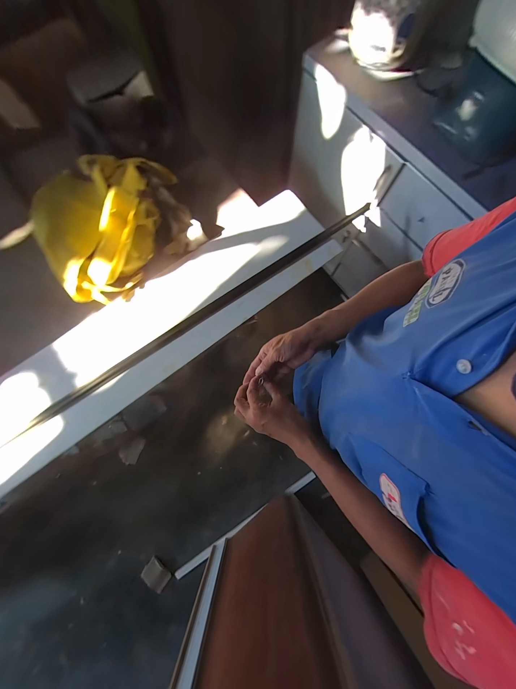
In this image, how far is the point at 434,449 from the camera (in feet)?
0.675

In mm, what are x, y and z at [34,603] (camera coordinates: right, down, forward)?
(-1113, 1290, 1164)

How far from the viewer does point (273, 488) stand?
48.14 inches

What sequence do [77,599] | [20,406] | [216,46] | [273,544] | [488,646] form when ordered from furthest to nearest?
[77,599]
[273,544]
[216,46]
[20,406]
[488,646]

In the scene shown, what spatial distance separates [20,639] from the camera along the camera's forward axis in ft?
3.673

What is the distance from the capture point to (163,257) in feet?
2.214

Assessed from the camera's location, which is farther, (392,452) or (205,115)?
(205,115)

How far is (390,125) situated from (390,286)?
595 mm

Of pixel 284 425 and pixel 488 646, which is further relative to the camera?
pixel 284 425

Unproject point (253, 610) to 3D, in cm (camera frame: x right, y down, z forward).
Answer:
(-1.4, 80.7, 71.0)

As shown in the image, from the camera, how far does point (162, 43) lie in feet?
2.859

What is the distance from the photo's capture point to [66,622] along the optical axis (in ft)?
3.835

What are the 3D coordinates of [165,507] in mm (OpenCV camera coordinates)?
(-526, 929, 1331)

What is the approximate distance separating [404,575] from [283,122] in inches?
48.02

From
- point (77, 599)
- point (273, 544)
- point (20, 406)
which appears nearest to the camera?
point (20, 406)

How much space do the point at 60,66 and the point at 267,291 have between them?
2.687 ft

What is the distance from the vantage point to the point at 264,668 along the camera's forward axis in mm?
574

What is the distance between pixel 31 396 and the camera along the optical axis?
58.8cm

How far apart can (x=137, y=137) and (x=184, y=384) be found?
948 mm

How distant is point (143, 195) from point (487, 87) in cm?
94.6

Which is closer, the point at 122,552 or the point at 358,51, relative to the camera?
the point at 358,51

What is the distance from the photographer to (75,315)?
68.3cm

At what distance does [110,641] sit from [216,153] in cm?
243.1
